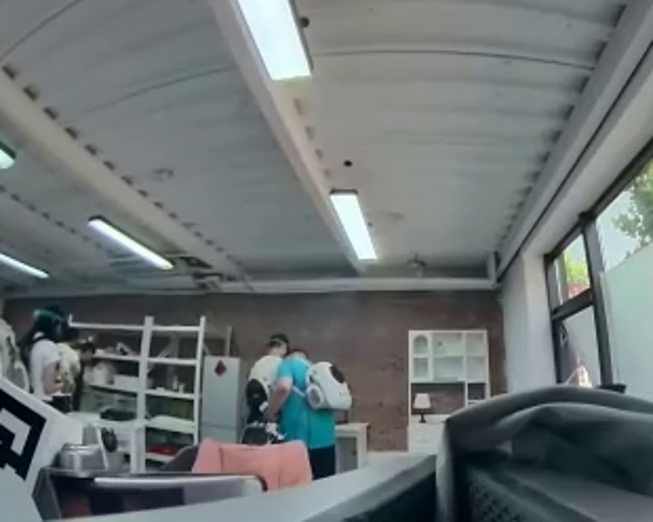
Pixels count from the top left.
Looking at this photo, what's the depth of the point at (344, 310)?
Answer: I'd estimate 4.9 meters.
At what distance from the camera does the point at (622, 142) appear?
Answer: Estimated at 1.4 meters.
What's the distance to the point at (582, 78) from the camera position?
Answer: About 1.4 meters from the camera.
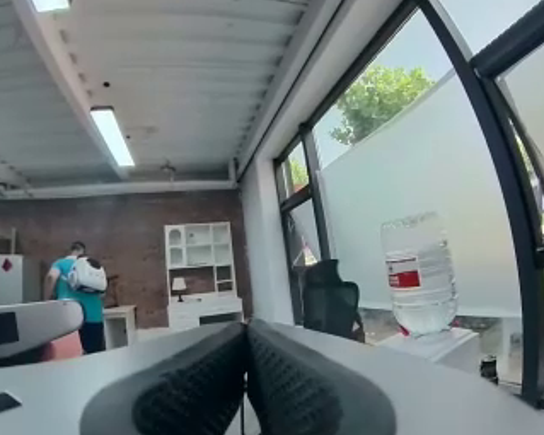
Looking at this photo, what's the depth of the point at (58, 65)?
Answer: I'd estimate 1.4 meters.
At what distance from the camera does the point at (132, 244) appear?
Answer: Estimated at 4.1 meters.
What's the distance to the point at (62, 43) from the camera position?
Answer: About 1.4 meters from the camera.
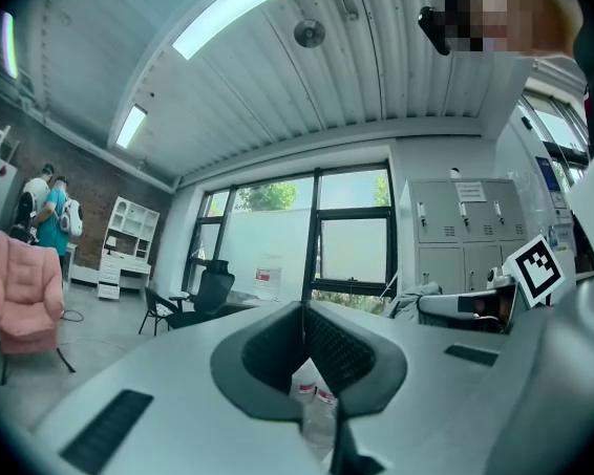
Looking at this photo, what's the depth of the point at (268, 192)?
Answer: I'd estimate 2.7 meters.
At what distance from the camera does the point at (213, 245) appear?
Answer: Estimated at 3.1 meters.
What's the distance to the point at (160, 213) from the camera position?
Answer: About 3.5 meters from the camera.
